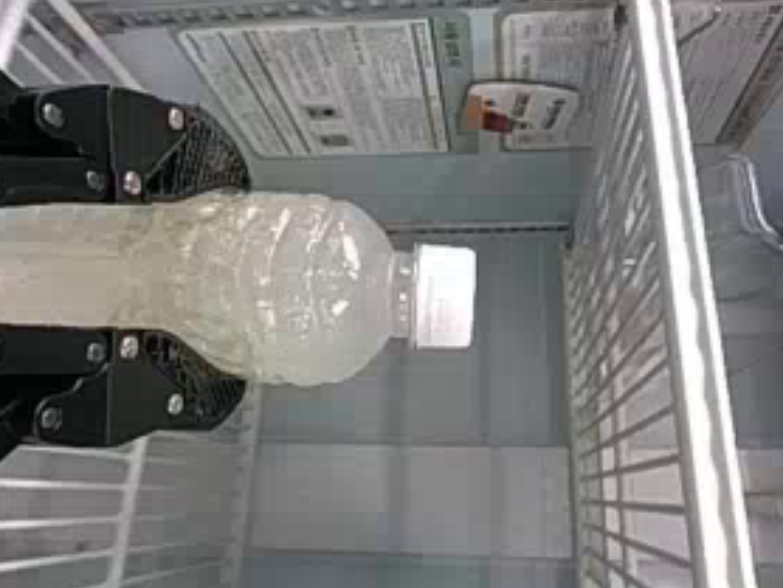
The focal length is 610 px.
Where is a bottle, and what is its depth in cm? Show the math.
Location: (266, 274)
Edge pixels: (199, 351), (207, 194)
Apparent span = sqrt((207 - 199)**2 + (351 - 194)**2) = 157 px
Actual span ~ 4.2 cm
Depth = focal length * actual span / apparent span = 610 * 4.2 / 157 = 16.3 cm
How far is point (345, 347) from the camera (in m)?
0.176
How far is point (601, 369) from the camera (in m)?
0.388
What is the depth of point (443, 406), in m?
0.536
